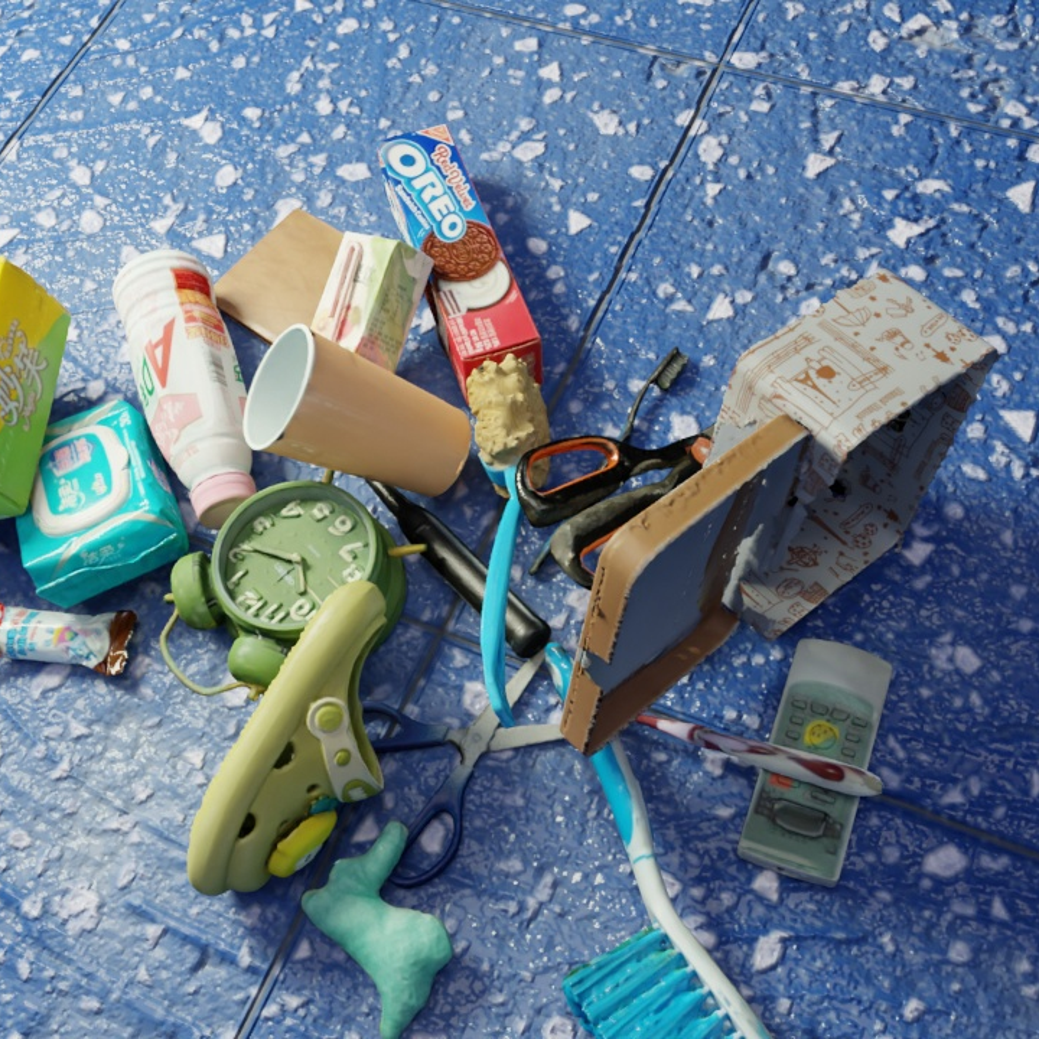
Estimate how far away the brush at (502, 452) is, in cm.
77.7
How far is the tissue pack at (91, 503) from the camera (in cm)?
83.6
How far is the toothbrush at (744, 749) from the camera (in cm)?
73.2
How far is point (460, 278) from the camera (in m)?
0.877
